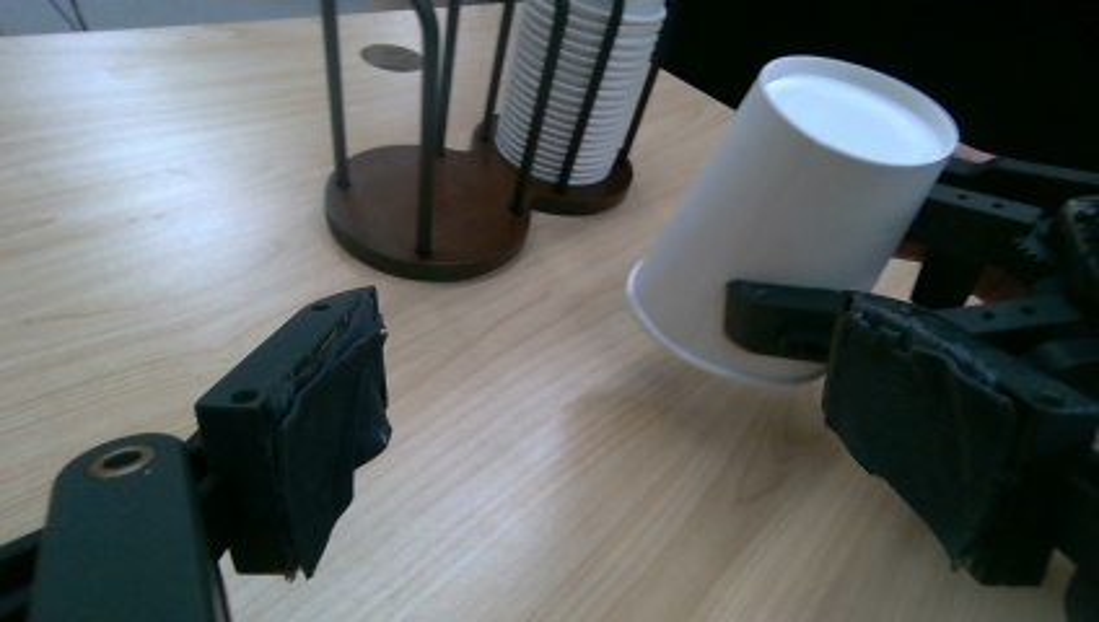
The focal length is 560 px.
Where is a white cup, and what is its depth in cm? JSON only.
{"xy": [802, 200], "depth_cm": 15.8}
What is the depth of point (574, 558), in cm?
19.2
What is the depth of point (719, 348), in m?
0.19
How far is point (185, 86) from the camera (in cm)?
34.3
